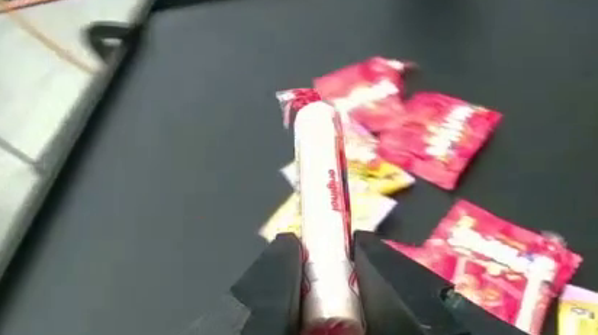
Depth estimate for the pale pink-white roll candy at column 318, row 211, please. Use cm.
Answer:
10.2
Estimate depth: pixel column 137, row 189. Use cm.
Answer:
45.7
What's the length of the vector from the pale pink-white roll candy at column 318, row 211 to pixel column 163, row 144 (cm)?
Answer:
41.2
